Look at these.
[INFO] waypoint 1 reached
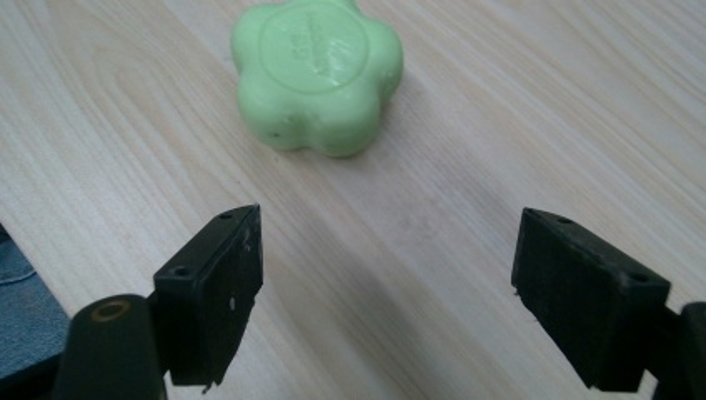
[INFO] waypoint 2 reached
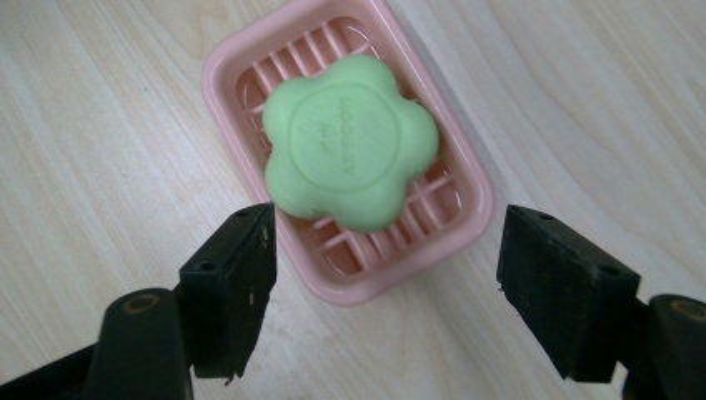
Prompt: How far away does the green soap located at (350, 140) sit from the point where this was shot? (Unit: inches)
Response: 5 inches.

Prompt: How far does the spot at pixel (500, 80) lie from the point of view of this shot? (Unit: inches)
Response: 7 inches.

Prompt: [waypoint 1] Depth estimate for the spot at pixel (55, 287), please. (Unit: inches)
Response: 5 inches.

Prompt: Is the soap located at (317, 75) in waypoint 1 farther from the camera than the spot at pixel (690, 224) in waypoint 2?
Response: No.

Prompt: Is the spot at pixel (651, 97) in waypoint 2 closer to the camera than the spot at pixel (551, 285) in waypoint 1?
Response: No.

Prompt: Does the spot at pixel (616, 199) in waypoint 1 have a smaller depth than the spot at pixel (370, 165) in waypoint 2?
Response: No.

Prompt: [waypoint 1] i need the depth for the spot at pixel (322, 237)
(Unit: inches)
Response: 6 inches.

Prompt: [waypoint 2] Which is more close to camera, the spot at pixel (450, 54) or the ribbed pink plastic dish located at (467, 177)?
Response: The ribbed pink plastic dish located at (467, 177).

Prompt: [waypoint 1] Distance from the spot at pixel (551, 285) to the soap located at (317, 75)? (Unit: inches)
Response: 4 inches.

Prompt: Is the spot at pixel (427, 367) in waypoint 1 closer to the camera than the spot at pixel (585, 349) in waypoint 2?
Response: No.

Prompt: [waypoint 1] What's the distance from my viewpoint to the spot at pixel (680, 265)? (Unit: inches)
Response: 6 inches.

